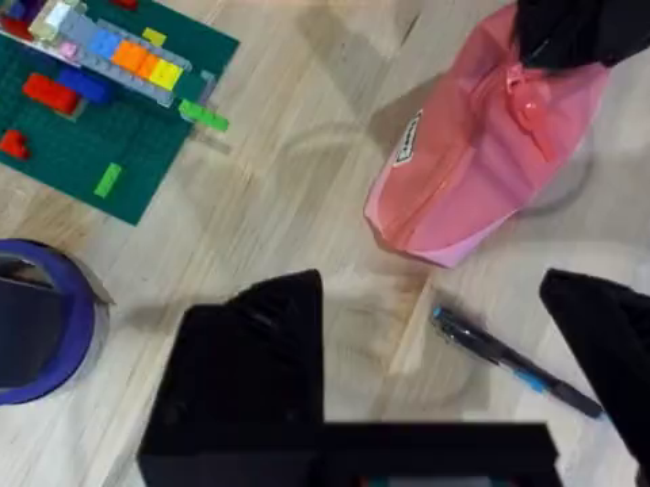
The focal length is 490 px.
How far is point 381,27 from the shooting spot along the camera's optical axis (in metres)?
0.390

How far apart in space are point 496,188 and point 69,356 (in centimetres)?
27.5

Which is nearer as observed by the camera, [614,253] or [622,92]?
[614,253]

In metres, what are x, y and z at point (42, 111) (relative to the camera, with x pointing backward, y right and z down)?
(-0.351, -0.201, -0.094)

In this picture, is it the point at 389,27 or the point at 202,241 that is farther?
the point at 389,27

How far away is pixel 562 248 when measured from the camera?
0.366 m

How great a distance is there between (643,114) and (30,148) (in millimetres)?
463

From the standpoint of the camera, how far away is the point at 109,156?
0.349 metres

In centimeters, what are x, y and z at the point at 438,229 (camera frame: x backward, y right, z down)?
(-31.2, 7.1, -0.9)

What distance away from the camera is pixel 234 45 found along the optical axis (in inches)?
14.79

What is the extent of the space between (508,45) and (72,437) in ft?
1.216

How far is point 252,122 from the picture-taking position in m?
0.366

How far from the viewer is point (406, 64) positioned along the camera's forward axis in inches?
15.16

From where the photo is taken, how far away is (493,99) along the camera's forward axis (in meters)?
0.294

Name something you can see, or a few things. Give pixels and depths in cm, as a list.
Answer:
- pen [515, 364]: 33.9 cm
- purple tape roll [77, 319]: 28.5 cm

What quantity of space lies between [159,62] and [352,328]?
0.213 m

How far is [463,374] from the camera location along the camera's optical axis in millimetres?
342

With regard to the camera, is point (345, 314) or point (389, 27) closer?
point (345, 314)
